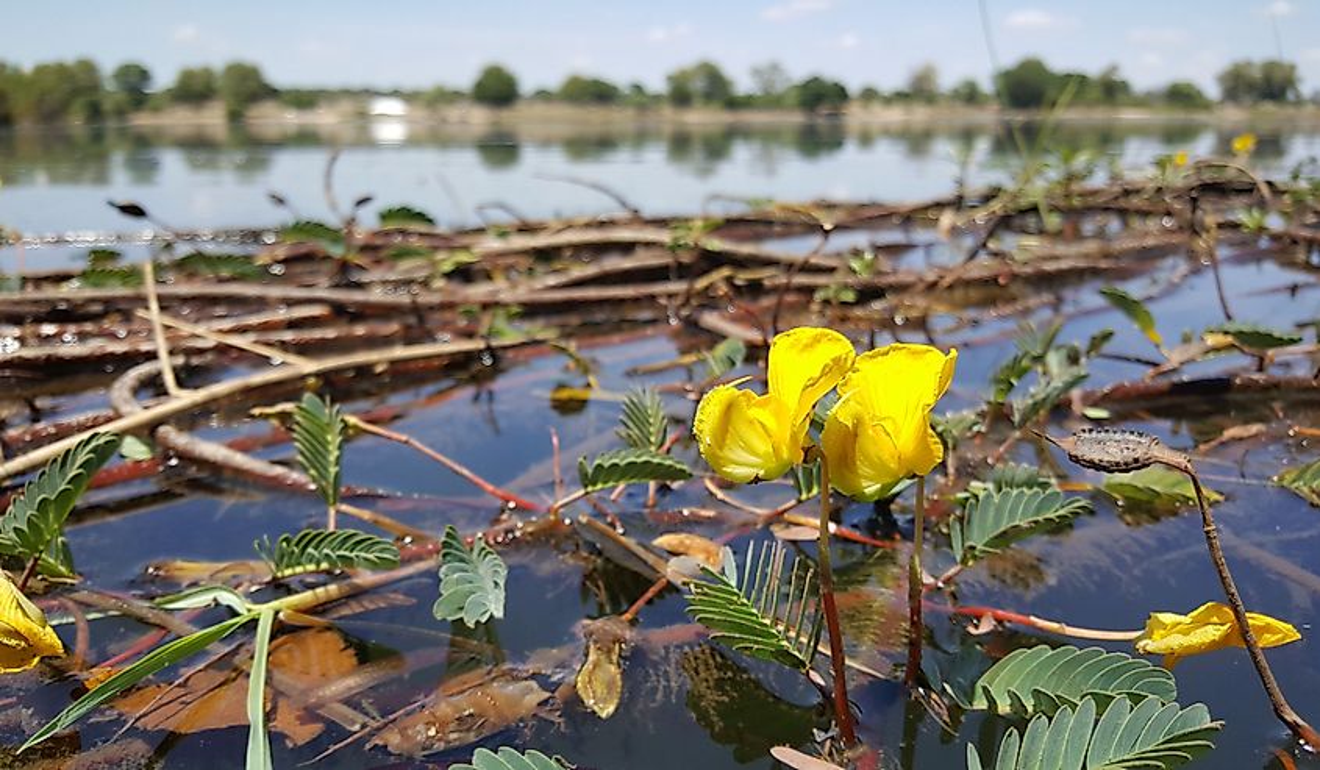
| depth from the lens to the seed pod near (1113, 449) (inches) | 7 |
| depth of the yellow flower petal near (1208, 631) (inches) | 8 |
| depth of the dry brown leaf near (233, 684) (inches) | 10 |
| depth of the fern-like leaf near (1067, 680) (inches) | 8 |
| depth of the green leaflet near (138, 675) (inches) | 8 |
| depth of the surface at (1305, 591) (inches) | 11 |
